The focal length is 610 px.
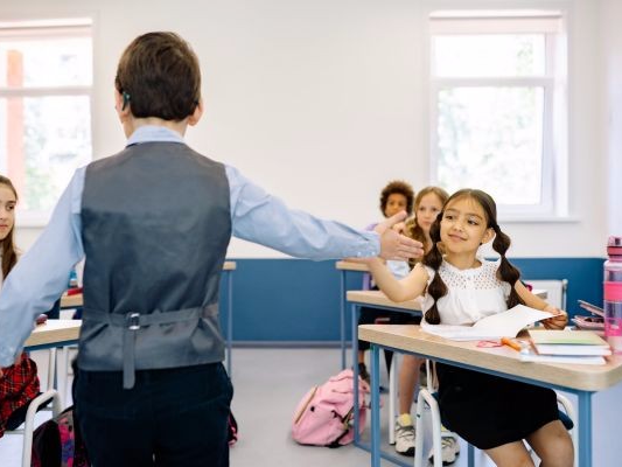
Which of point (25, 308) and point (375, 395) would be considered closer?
point (25, 308)

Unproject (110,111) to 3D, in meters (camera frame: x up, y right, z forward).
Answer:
(1.03, -1.69, 5.12)

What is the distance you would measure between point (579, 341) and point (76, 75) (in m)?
5.04

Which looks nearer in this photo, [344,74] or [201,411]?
[201,411]

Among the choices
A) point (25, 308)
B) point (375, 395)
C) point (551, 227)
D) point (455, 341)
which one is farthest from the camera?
point (551, 227)

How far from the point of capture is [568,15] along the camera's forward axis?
4968mm

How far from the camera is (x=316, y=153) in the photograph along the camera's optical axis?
5059mm

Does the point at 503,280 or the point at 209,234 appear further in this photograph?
the point at 503,280

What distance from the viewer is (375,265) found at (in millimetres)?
1476

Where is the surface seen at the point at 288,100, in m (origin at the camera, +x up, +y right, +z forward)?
(1.10, -0.18, 5.06)

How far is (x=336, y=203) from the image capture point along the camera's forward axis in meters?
5.05

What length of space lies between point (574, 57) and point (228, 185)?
183 inches

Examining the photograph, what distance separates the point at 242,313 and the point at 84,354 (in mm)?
4014

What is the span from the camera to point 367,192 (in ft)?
16.5

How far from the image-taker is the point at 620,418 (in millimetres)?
3125

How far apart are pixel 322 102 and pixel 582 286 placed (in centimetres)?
259

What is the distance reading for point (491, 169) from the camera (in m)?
5.24

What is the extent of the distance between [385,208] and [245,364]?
1.52 m

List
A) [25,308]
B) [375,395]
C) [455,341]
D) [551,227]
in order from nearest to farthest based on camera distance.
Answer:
[25,308]
[455,341]
[375,395]
[551,227]

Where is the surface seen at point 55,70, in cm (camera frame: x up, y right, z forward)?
(143, -224, 533)

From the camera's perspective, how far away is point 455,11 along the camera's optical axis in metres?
5.03

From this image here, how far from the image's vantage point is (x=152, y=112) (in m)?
1.16

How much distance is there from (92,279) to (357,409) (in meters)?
1.93
